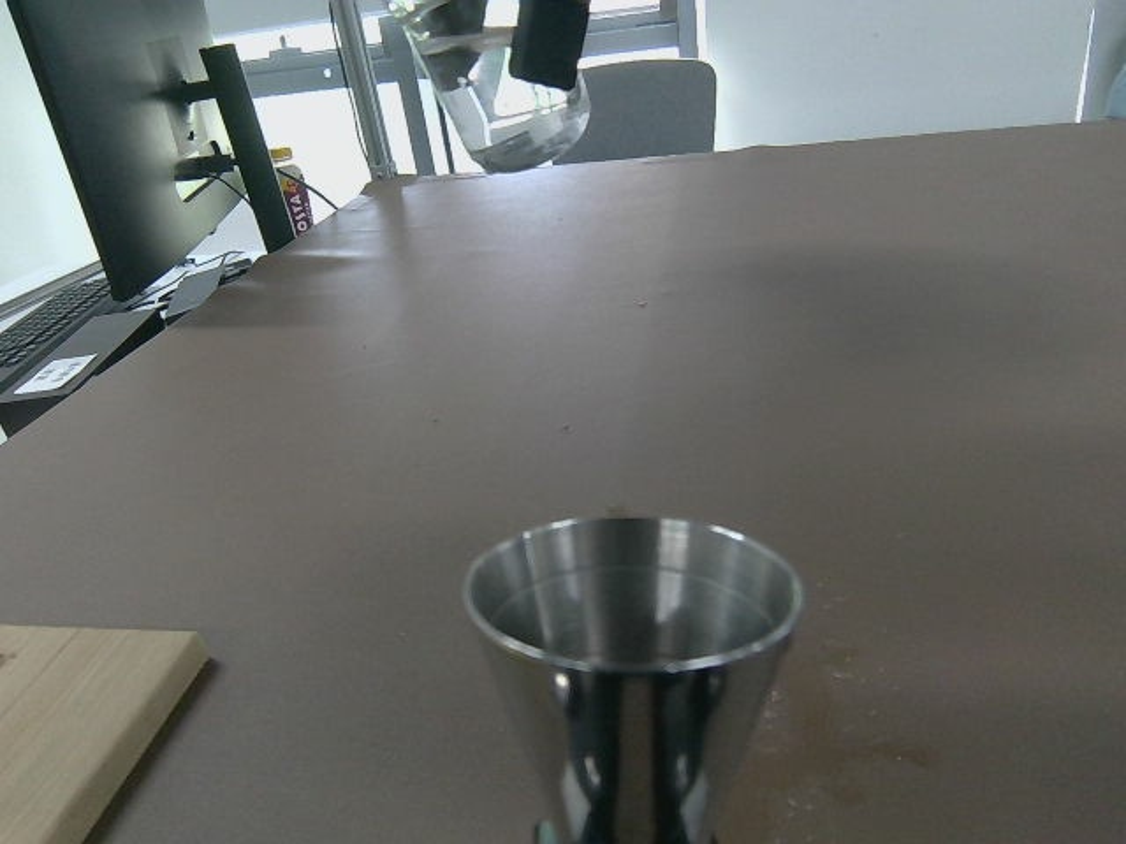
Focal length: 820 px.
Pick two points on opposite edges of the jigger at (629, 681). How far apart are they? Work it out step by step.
Actual span ~ 3.8 cm
Endpoints: (497, 681), (771, 681)
Span in the image = 771 - 497 = 274 px
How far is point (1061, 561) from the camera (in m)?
0.376
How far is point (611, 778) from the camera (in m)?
0.109
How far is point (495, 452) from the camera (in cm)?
52.5
